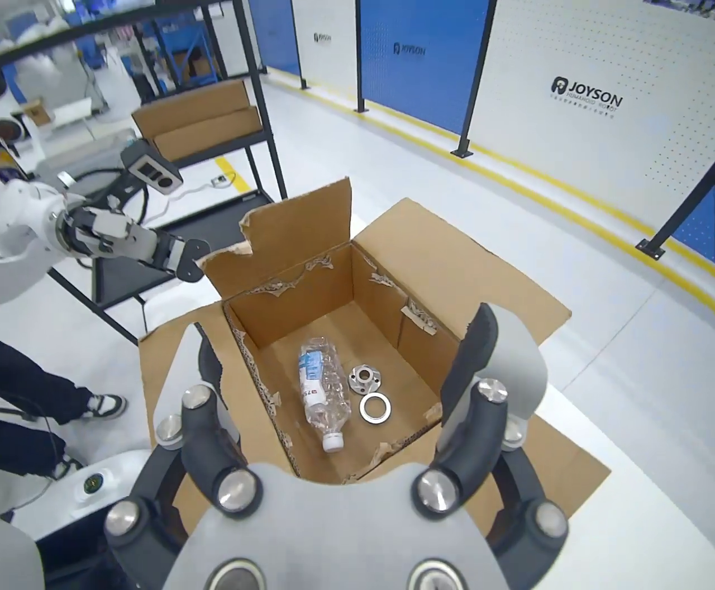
**Question:** Need to know the nearer one: the spot at (505, 168) or the metal flange at (365, 378).
**Answer:** the metal flange at (365, 378)

**Question:** Check whether the spot at (441, 314) lies at a greater depth than the spot at (391, 403). True or false?
**Answer:** false

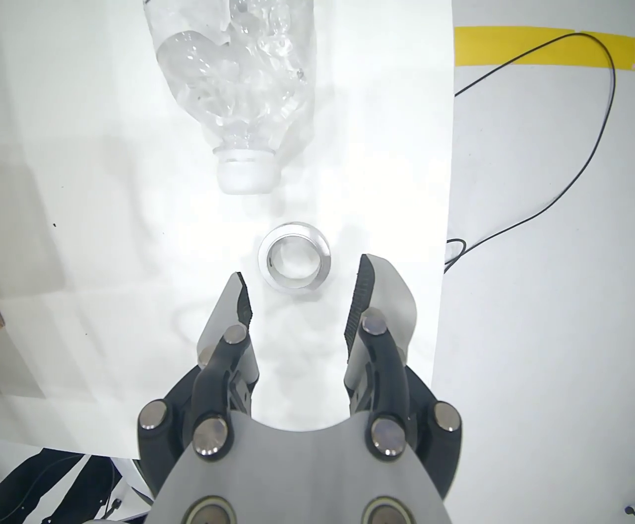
**Question:** Need to know the nearer one: the cap at (245, 173) or the spot at (364, 149).
**Answer:** the cap at (245, 173)

**Question:** Check whether the spot at (490, 39) lies at a greater depth than the spot at (305, 303). True or false?
**Answer:** true

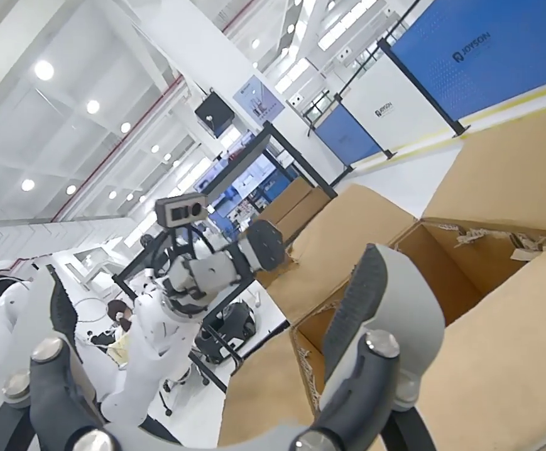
**Question:** Need to know the nearer one: the box at (517, 304) or the spot at (176, 129).
**Answer:** the box at (517, 304)

**Question:** Check whether the spot at (495, 21) lies at a greater depth than the spot at (513, 326). True or false?
**Answer:** true

